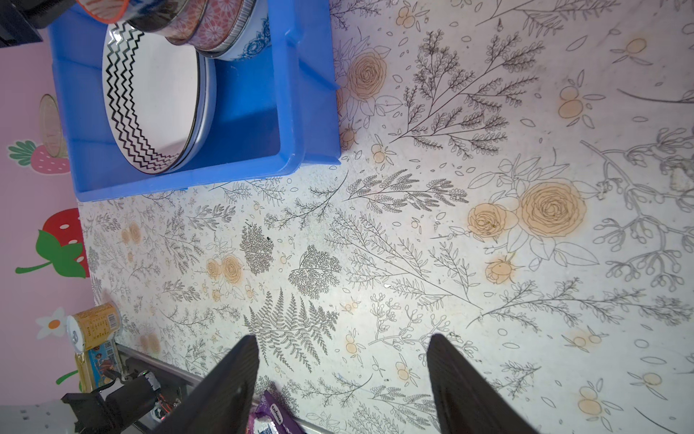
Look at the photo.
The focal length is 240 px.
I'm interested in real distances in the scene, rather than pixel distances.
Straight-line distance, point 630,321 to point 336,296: 22.9 cm.
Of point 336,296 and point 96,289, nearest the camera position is point 336,296.
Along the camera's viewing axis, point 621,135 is 15.8 cm out.
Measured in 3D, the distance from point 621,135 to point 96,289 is 89.4 cm.
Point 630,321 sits 16.6 cm from the camera.
